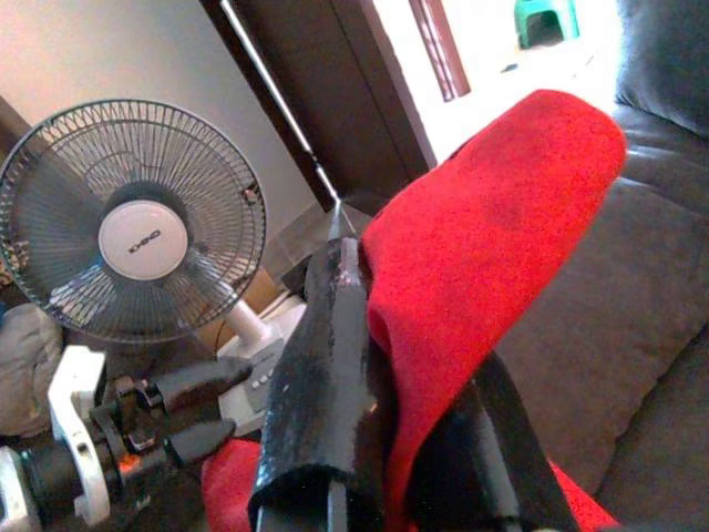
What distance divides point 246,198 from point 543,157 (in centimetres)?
58.6

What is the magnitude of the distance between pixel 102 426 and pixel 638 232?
0.487 meters

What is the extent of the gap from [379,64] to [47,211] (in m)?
0.696

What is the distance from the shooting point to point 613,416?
0.375 metres

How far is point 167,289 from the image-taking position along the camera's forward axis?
0.581m

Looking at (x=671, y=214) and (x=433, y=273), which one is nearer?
(x=433, y=273)

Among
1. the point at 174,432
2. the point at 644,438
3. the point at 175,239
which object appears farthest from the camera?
the point at 175,239

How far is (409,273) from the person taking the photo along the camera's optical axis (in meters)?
0.062

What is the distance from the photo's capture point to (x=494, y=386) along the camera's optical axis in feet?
0.194

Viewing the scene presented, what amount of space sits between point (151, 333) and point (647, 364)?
1.831 ft

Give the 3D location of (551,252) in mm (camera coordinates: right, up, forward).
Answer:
(28, 1, 61)

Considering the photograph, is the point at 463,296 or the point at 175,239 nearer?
the point at 463,296

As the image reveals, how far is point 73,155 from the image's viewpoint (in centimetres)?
51.0

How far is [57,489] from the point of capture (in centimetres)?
26.0

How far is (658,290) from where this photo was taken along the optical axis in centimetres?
40.6

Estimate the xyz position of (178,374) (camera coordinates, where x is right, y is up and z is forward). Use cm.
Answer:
(-12.7, -8.6, 33.0)

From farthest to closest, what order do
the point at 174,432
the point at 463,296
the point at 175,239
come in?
the point at 175,239 > the point at 174,432 > the point at 463,296

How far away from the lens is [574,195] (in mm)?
62

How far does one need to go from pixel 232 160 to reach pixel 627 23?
53.2cm

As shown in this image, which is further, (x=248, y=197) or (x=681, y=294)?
(x=248, y=197)

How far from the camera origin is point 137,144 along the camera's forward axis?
546 millimetres

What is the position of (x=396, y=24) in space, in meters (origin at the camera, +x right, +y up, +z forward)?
(0.099, 0.493, 0.936)
